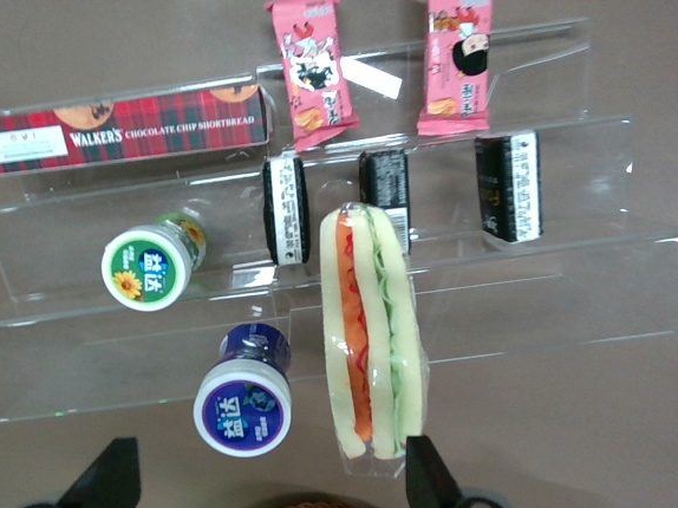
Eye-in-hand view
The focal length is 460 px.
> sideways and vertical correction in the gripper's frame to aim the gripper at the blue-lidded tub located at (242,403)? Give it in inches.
1.0 in left, 1.0 in down
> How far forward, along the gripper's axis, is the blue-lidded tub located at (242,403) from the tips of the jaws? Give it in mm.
92 mm
